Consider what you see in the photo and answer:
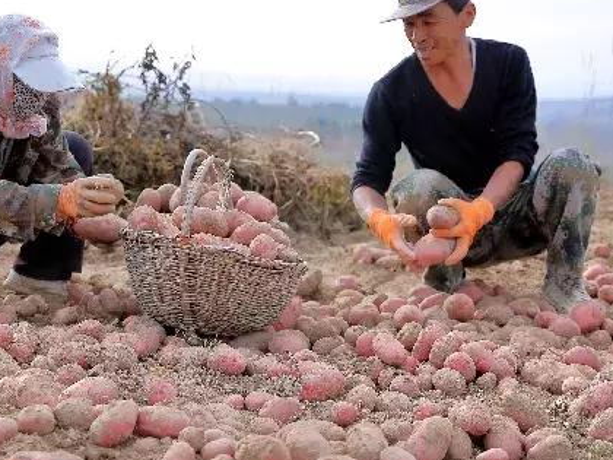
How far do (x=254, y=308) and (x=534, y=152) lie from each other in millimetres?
1308

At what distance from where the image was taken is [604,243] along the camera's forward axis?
5.23 metres

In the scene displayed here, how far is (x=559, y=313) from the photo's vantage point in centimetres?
361

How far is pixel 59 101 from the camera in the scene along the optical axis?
3.15 meters

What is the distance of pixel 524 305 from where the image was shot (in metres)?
3.55

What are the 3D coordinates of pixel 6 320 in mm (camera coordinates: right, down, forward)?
(-885, 267, 2944)

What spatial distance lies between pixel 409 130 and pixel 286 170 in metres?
1.73

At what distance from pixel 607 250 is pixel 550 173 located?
1.48m

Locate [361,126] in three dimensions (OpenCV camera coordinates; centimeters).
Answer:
(20, -38, 376)

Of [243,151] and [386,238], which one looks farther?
[243,151]

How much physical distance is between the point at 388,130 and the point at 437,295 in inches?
24.3

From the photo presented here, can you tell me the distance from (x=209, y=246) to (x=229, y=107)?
9.70 ft

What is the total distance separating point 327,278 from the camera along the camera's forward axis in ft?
14.0

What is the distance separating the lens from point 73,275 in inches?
146

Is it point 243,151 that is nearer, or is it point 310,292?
point 310,292

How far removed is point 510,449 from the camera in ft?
7.60

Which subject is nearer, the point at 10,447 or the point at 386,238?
the point at 10,447

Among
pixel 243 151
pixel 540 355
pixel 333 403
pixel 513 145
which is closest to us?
pixel 333 403

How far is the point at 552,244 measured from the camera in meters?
3.65

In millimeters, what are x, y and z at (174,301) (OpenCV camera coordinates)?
(-369, 200, 2817)

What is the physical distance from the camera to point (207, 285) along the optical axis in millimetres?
2768

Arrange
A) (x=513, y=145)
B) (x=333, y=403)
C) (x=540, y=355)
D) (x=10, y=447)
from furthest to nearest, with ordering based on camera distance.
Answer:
(x=513, y=145), (x=540, y=355), (x=333, y=403), (x=10, y=447)

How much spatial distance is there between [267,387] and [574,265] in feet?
4.92
